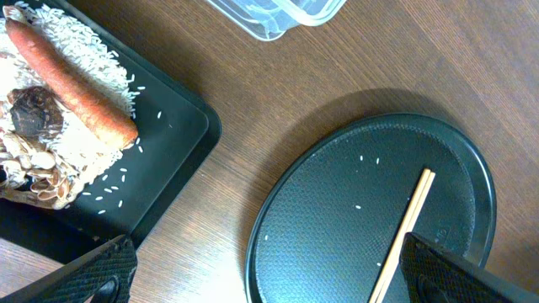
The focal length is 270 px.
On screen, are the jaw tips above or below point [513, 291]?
above

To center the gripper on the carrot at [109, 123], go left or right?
left

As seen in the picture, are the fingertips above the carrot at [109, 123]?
no

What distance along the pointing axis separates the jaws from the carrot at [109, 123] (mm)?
143

